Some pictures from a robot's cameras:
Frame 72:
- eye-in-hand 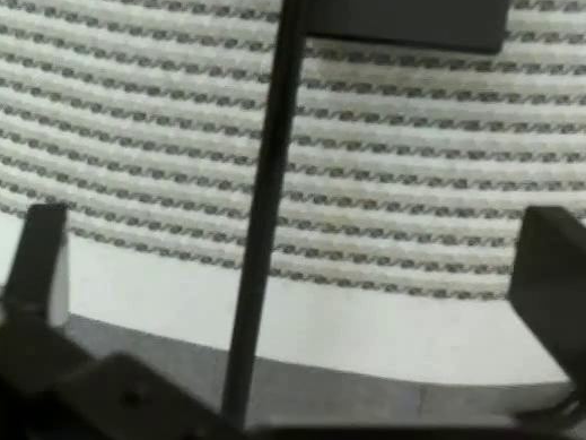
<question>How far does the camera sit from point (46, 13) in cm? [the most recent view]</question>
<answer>Roughly 20.1 cm</answer>
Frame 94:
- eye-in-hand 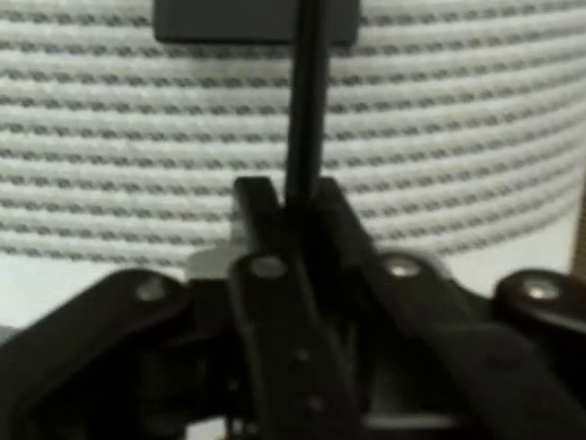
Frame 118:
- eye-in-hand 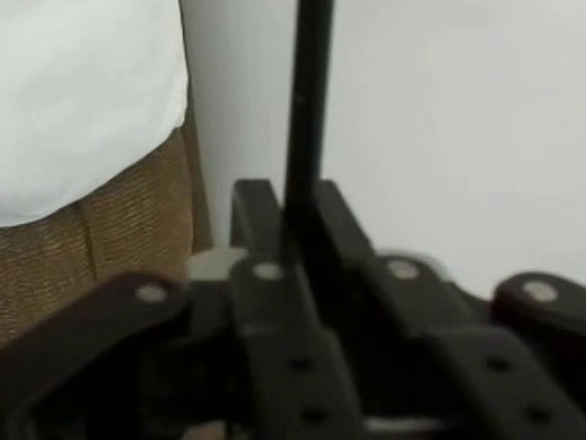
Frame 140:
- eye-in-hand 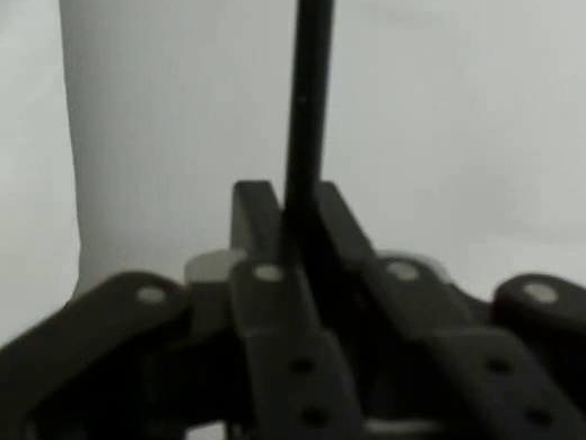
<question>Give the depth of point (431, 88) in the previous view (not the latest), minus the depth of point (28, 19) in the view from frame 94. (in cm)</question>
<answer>32.1 cm</answer>
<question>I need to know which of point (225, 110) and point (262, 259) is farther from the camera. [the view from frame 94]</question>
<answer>Point (225, 110)</answer>
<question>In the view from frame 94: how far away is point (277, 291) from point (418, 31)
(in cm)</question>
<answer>Roughly 10.7 cm</answer>
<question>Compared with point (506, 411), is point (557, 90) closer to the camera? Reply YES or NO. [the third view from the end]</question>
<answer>NO</answer>
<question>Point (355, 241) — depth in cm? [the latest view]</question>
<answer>Roughly 14.4 cm</answer>
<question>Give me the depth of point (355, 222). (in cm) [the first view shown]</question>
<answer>Roughly 21.4 cm</answer>
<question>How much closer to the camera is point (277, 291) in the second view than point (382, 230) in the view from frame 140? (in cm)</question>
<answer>32.1 cm</answer>
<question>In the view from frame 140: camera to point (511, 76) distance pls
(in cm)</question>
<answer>Roughly 38.9 cm</answer>
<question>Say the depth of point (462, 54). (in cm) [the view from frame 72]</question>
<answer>Roughly 20.4 cm</answer>
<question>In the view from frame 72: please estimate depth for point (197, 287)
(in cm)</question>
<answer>Roughly 22.1 cm</answer>
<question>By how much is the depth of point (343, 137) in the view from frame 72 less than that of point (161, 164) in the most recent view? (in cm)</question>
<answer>21.9 cm</answer>
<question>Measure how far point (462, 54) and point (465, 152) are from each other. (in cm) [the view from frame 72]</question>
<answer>Roughly 2.4 cm</answer>
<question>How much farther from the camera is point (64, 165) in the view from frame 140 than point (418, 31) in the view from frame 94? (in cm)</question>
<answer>10.0 cm</answer>
